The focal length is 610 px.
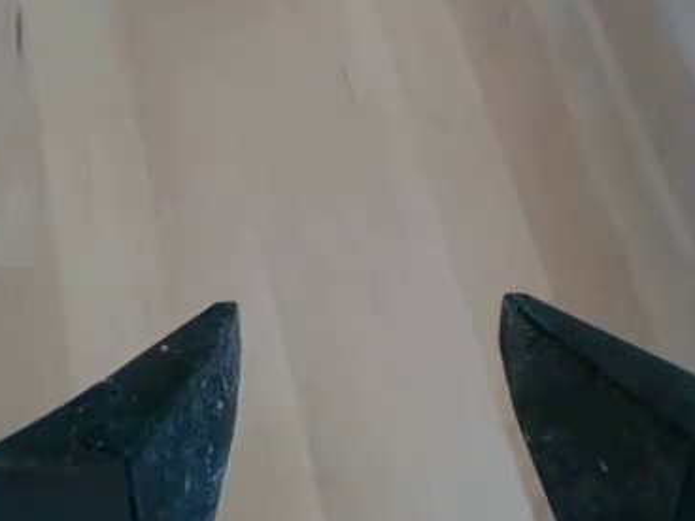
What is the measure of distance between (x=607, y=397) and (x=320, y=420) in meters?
0.213

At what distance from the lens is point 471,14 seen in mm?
359

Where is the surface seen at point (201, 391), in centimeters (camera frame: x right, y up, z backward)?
(-1.9, -1.7, -7.9)

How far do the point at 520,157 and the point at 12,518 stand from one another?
0.331m

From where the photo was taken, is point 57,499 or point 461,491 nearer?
point 57,499

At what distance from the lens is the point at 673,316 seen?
0.334 metres

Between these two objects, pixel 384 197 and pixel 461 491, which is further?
pixel 384 197

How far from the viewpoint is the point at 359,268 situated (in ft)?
0.991

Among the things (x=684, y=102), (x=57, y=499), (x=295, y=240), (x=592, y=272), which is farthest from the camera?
(x=684, y=102)

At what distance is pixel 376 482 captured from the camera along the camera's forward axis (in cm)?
27.7

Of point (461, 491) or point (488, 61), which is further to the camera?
point (488, 61)

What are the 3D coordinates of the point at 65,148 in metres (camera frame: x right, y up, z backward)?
(-0.137, 0.054, -0.285)

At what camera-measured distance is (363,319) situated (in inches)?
11.64

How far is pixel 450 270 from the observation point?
1.025 feet

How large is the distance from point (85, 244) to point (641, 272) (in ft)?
0.933

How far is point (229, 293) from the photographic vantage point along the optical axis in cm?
28.5

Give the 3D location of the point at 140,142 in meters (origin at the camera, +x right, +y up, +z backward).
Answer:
(-0.103, 0.059, -0.295)

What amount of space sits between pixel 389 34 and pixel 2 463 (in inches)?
13.38

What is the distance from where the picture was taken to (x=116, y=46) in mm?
305

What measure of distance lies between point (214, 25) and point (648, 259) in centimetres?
26.6

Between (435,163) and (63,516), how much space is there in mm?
299

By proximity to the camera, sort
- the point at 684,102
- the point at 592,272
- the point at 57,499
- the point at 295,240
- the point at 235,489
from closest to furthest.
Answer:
the point at 57,499, the point at 235,489, the point at 295,240, the point at 592,272, the point at 684,102

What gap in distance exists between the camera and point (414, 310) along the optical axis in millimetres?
303
